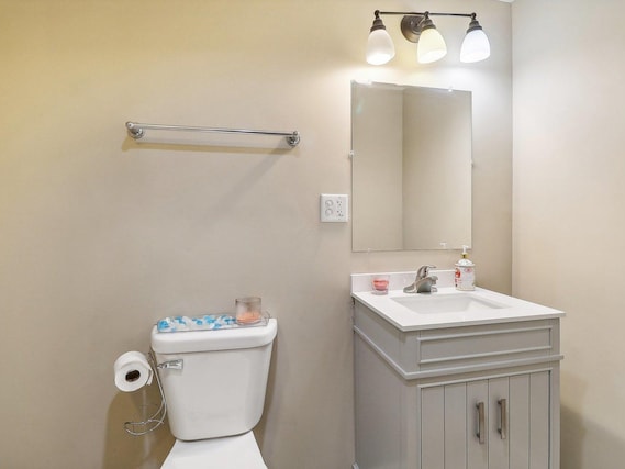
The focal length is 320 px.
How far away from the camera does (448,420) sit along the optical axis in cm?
97

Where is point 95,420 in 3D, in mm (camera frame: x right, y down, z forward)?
(-829, 708, 1231)

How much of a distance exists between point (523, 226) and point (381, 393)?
1034mm

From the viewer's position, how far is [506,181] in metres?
1.56

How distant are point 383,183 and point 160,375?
1.14 metres

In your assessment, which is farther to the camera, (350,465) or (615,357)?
(350,465)

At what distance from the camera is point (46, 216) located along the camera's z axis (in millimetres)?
1193

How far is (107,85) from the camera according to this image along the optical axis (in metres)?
1.21

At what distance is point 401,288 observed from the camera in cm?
144

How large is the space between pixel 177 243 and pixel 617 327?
164cm

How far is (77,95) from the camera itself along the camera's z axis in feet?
3.94

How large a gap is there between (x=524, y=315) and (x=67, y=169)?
167cm

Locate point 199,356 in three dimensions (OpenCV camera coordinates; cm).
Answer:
(-39, 42, 112)

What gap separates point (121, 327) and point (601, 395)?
181 centimetres

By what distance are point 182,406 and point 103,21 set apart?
4.73 feet

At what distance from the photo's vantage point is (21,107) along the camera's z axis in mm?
1175

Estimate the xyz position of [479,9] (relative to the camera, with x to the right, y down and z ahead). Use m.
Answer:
(0.79, -1.07, 1.51)

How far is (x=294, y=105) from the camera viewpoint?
1334 mm

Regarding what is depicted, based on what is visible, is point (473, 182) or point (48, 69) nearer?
point (48, 69)

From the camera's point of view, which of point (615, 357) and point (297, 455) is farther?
point (297, 455)

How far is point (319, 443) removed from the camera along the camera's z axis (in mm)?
1366
